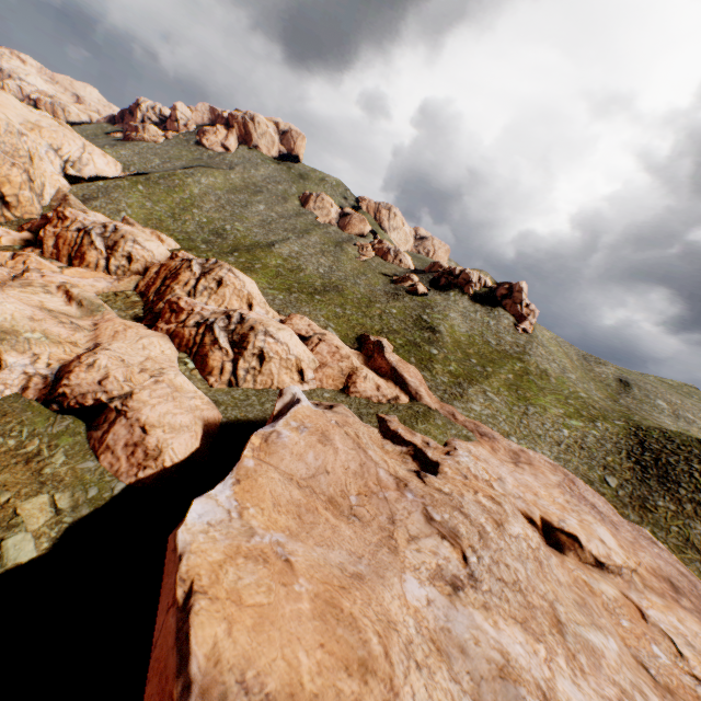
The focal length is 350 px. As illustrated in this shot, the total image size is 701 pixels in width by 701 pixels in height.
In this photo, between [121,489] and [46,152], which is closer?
[121,489]

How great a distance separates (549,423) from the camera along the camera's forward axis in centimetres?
4494

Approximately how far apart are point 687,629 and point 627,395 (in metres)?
55.4

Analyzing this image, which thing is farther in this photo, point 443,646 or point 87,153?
point 87,153

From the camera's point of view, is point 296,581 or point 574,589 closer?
point 296,581

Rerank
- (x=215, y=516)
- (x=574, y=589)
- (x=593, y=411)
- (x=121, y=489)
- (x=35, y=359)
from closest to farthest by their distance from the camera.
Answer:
(x=215, y=516) → (x=574, y=589) → (x=121, y=489) → (x=35, y=359) → (x=593, y=411)

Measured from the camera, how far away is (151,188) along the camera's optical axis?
79.8 metres

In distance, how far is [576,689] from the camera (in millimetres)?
14633

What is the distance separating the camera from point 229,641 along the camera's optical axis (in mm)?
10078

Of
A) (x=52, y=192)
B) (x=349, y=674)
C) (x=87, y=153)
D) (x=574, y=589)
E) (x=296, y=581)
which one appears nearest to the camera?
(x=349, y=674)

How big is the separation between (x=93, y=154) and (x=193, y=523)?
9385cm

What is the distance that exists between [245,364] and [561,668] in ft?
106

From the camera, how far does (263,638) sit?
10.7 metres

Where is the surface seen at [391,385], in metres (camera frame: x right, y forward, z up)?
(5.06, 43.19, -4.25)

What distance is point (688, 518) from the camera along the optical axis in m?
33.5

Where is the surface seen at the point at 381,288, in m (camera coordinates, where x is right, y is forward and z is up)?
(6.85, 76.88, 13.57)

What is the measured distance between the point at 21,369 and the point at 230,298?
78.6 feet

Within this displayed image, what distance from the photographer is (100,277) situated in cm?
4769

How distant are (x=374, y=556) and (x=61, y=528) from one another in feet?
59.7

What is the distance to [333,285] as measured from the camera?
71500mm

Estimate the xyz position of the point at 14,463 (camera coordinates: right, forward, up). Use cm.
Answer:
(-2209, 2306, -746)

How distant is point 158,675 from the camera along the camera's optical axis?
967 centimetres

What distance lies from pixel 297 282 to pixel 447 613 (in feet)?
200
